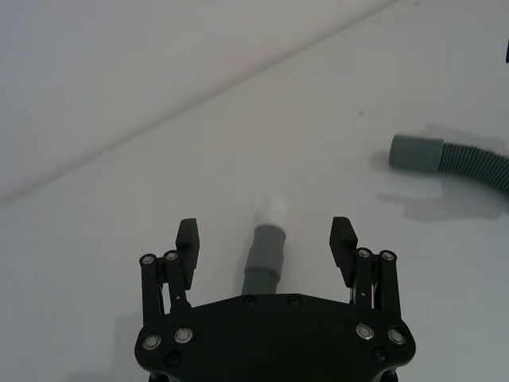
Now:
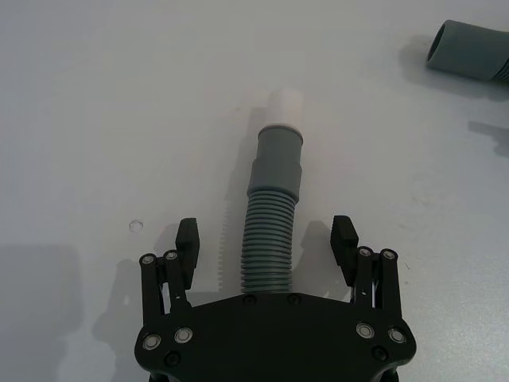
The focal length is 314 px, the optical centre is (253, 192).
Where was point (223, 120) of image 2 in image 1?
[236, 238]
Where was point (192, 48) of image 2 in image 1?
[220, 191]
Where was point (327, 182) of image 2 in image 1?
[307, 278]
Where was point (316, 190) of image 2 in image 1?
[299, 284]
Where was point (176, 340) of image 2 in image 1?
on the gripper
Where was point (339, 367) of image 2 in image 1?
on the gripper
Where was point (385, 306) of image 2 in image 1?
on the gripper
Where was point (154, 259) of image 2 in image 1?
on the gripper
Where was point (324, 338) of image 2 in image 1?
on the gripper
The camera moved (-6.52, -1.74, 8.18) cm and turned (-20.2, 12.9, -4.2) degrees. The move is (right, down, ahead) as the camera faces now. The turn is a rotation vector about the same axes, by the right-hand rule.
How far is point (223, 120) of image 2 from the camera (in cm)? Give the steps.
Same point in image 1: (236, 238)
Lens distortion: small
With the camera's turn undone = (236, 238) rotated by (20.2, -12.9, 4.2) degrees = (162, 121)
Disparity in x = 162 - 223 = -61 px
Pixels from centre = 162 - 253 = -91 px
Depth = (focal length * move right - pixels from centre * move ahead) / disparity = (314 * (-6.52) - (-91) * 8.18) / (-61) = (-2047.28 - (-744.38)) / (-61) = -1302.9 / (-61) = 21.4 cm
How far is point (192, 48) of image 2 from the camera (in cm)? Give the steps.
Same point in image 1: (220, 191)
Lens distortion: small
With the camera's turn undone = (220, 191) rotated by (20.2, -12.9, 4.2) degrees = (144, 66)
Disparity in x = 144 - 192 = -48 px
Pixels from centre = 144 - 253 = -109 px
Depth = (focal length * move right - pixels from centre * move ahead) / disparity = (314 * (-6.52) - (-109) * 8.18) / (-48) = (-2047.28 - (-891.62)) / (-48) = -1155.66 / (-48) = 24.1 cm
